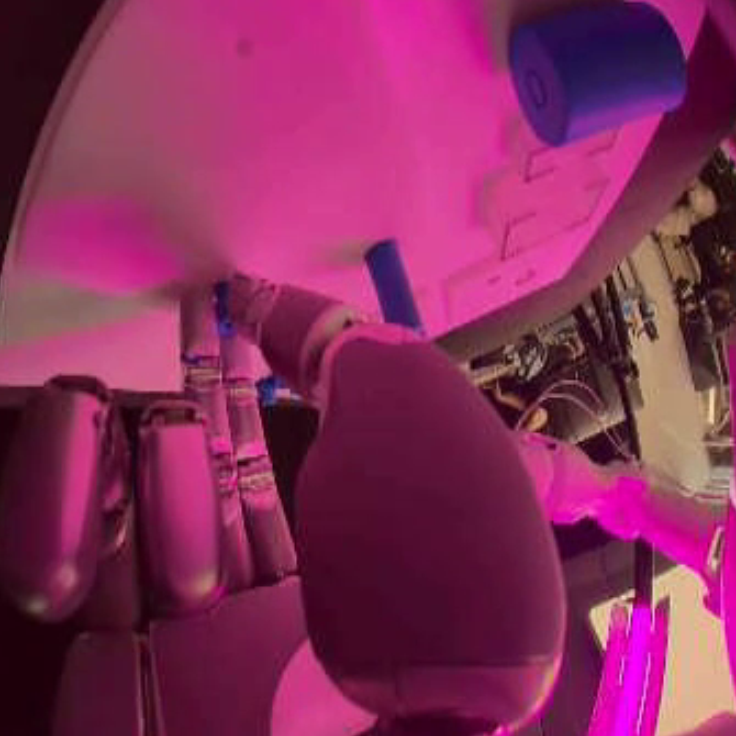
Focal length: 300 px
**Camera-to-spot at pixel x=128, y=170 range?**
0.055 m

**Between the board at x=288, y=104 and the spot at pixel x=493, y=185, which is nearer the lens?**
the board at x=288, y=104

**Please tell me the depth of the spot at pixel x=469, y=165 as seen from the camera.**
0.123 m

